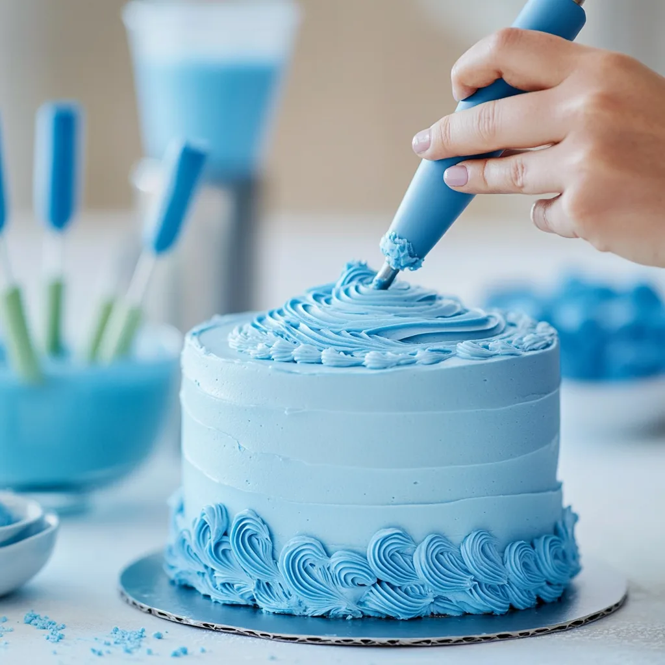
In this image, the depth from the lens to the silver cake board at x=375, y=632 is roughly 71.9 centimetres.
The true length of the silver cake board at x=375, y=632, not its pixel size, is 20.1 centimetres.
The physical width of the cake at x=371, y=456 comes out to 14.9 centimetres.
